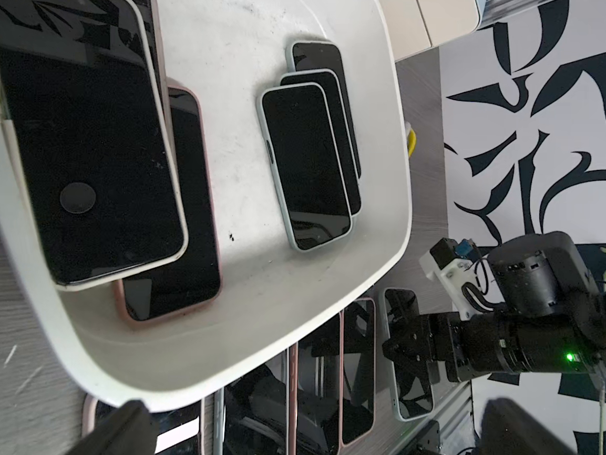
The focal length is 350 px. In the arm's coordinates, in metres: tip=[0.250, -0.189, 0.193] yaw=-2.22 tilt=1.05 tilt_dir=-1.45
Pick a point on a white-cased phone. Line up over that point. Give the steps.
White-cased phone: pixel (82, 137)
Spot straight below the gripper: (124, 367)
Offset right in the picture ≈ -0.020 m
Offset up in the picture ≈ 0.105 m
Picture right, in the arm's axes = (cos(yaw), sin(yaw)) = (cos(-2.22), sin(-2.22)) = (-0.605, -0.797)
Picture up, in the arm's axes = (-sin(yaw), cos(yaw)) = (0.797, -0.605)
Move = offset right × picture right + offset up × picture up = -0.020 × (-0.605, -0.797) + 0.105 × (0.797, -0.605) = (0.096, -0.048) m
Target = tip + move = (0.250, -0.189) + (0.096, -0.048) = (0.346, -0.237) m
Length of the move = √(0.096² + (-0.048)²) = 0.107 m
Already lined up (within 0.02 m)? 0.107 ≥ 0.02, so no
